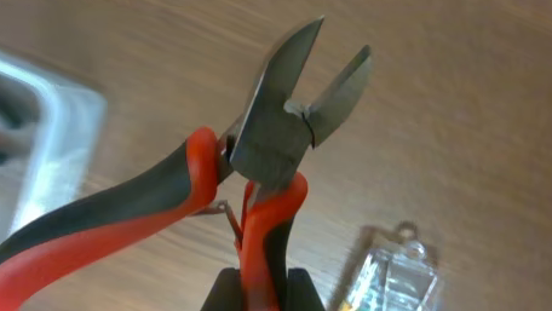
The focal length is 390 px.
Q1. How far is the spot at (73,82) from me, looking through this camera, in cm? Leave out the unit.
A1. 30.8

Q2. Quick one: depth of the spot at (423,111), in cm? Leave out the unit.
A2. 32.3

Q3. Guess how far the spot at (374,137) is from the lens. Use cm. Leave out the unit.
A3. 32.5

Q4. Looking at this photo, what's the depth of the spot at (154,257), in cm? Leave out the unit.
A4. 33.6

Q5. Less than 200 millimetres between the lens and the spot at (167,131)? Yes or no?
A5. no

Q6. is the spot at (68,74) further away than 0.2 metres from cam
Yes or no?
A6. yes

